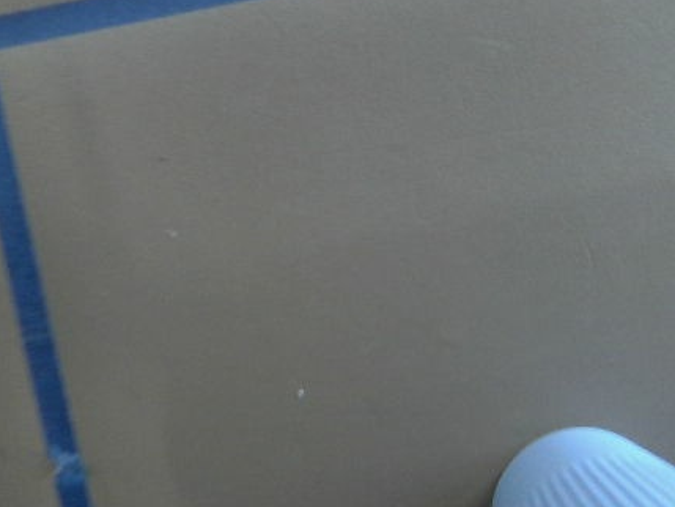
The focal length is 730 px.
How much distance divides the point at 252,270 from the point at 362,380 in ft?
0.158

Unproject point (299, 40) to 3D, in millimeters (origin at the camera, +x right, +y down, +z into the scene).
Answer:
(-11, -64, 217)

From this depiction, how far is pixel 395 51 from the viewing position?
0.713 ft

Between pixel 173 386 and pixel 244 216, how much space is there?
0.057m

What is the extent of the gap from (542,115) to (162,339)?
0.441ft

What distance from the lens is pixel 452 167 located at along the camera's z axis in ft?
0.725

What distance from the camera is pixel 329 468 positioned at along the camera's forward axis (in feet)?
0.759

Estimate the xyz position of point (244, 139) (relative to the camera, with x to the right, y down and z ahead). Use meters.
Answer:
(-0.028, -0.034, 0.221)

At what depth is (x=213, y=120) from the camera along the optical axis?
22.0 cm

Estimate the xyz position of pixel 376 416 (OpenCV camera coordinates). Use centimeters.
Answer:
(1.2, 5.1, 22.9)

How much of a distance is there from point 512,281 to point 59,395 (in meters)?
0.144

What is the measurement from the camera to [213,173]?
0.728ft

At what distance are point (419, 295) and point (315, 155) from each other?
0.053 m

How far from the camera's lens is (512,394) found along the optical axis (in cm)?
22.8

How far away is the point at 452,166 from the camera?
221 mm

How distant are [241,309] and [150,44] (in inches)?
3.31

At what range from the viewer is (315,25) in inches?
8.54

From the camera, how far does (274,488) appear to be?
0.761ft
